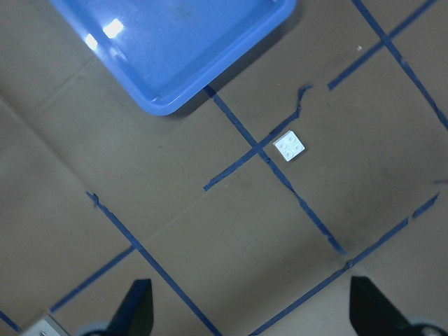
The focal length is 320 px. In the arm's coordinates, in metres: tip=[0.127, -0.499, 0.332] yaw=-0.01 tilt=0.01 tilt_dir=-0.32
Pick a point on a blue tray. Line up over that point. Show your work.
Blue tray: pixel (164, 48)
Spot straight below the gripper: (231, 184)
Gap right in the picture: about -0.094 m
Gap up in the picture: about 0.200 m
Picture right, in the arm's axes = (cos(yaw), sin(yaw)) = (cos(-0.01), sin(-0.01)) = (1.000, -0.010)
Picture up, in the arm's axes = (-sin(yaw), cos(yaw)) = (0.010, 1.000)
Move = gap right * picture right + gap up * picture up = -0.094 * (1.000, -0.010) + 0.200 * (0.010, 1.000) = (-0.092, 0.201) m
New position = tip + move = (0.127, -0.499) + (-0.092, 0.201) = (0.035, -0.298) m
Distance to move = sqrt((-0.092)^2 + 0.201^2) = 0.221 m
Lined up already (within 0.02 m)? 0.221 >= 0.02, so no
